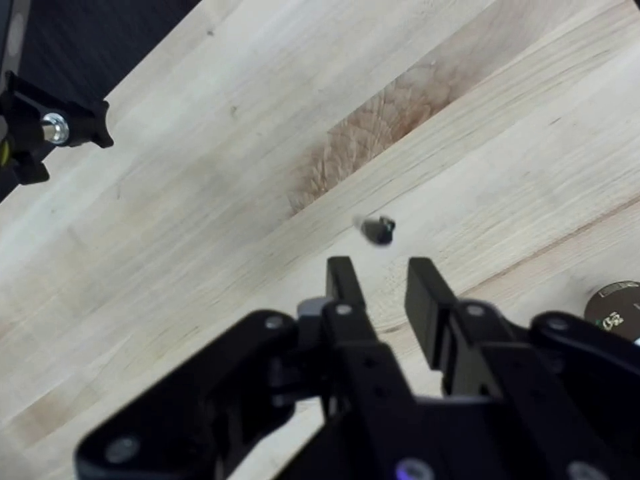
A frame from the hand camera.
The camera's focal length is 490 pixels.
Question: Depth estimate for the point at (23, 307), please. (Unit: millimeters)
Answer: 543 mm

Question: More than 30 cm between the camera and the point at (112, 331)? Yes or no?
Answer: yes

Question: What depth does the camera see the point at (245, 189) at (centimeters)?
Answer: 45.0 cm

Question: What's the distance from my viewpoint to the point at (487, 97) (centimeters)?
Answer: 39.2 cm

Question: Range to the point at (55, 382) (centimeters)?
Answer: 56.5 cm

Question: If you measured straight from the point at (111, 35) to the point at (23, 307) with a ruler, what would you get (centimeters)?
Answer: 110.2 cm

